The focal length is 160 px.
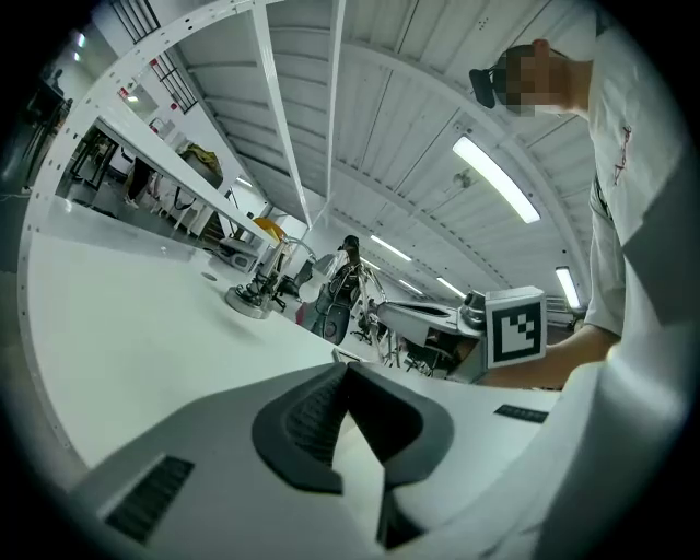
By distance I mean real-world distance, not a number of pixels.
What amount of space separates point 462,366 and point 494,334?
51mm

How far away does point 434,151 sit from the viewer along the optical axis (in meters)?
1.566

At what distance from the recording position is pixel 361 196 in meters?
3.316

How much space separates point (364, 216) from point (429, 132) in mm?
2724

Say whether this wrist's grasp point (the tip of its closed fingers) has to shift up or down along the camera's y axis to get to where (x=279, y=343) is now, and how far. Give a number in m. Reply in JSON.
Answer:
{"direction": "down", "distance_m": 0.113}

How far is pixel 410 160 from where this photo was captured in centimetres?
188.6

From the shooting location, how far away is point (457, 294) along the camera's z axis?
14.278 feet

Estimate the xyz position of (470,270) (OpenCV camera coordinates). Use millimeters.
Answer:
(3020, -146, 3491)

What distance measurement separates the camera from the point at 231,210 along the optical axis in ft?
1.926

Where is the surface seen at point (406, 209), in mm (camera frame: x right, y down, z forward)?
(1022, -1168, 2657)

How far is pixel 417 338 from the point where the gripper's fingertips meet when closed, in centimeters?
9.6

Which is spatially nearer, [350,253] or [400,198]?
[350,253]

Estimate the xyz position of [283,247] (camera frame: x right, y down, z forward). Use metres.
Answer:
(-0.194, -0.089, 0.481)

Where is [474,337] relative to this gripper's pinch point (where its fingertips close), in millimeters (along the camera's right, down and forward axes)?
(115, 6, 22)

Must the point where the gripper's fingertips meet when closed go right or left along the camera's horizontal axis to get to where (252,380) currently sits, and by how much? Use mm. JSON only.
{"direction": "left", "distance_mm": 156}

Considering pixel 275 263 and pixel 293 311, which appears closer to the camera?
pixel 275 263

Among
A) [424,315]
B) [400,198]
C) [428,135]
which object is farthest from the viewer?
[400,198]

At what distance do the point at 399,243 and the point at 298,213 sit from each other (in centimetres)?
337.5

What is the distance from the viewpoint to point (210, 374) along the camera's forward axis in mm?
168

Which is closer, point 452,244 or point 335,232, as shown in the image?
point 452,244

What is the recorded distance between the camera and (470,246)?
2767 mm

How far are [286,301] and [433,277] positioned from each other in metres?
3.962

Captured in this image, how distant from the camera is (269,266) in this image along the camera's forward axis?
1.533 ft

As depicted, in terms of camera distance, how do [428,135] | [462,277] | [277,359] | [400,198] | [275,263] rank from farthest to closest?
1. [462,277]
2. [400,198]
3. [428,135]
4. [275,263]
5. [277,359]

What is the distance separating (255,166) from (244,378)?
4.559 ft

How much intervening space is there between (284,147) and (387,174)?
221.7 cm

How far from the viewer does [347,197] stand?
3.640m
